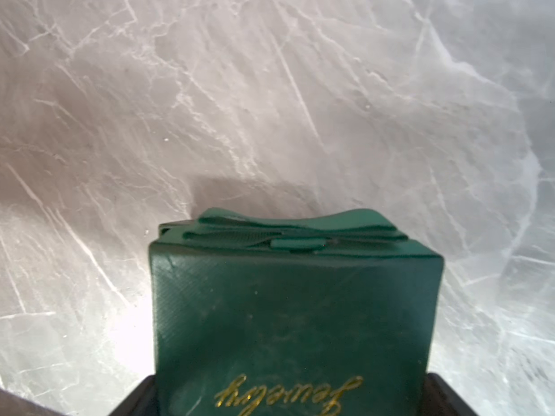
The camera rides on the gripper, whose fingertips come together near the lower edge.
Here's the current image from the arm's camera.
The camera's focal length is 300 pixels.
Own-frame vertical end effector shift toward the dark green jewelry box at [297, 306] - Up.
